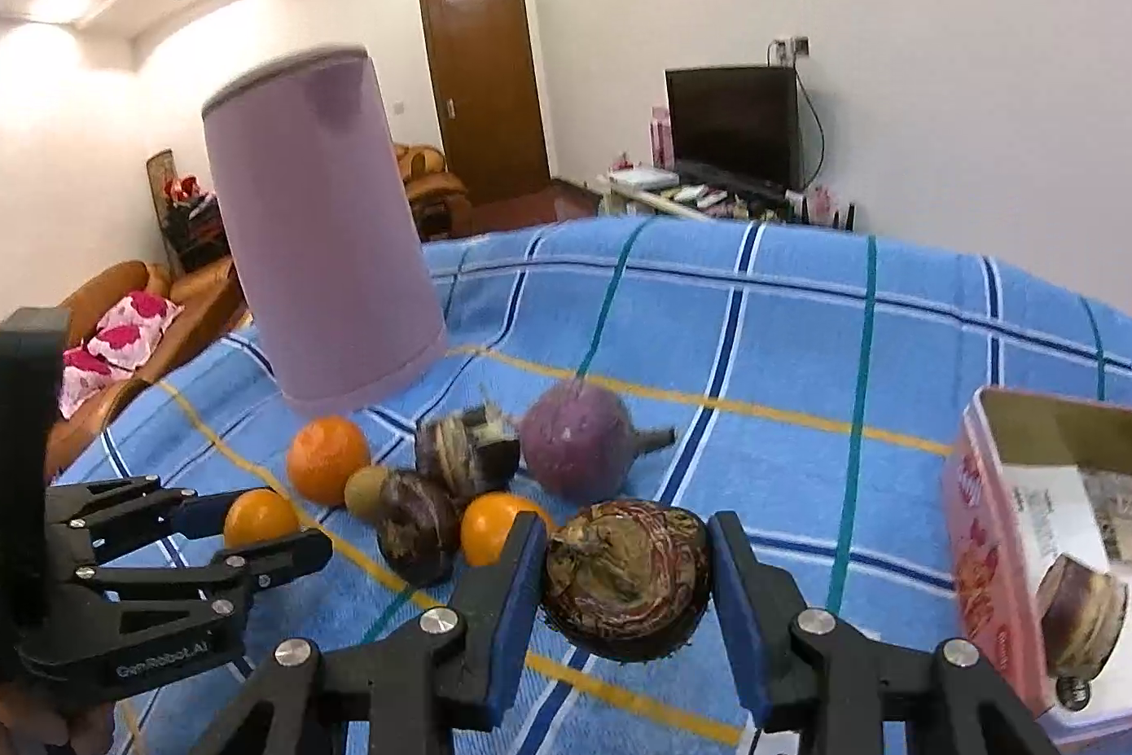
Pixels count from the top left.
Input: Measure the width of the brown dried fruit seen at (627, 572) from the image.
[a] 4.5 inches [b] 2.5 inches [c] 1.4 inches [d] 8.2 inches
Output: c
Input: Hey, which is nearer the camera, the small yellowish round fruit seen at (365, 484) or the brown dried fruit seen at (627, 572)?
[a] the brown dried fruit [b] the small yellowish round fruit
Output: a
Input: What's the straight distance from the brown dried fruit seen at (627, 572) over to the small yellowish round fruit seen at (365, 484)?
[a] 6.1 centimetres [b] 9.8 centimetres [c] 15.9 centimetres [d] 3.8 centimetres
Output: c
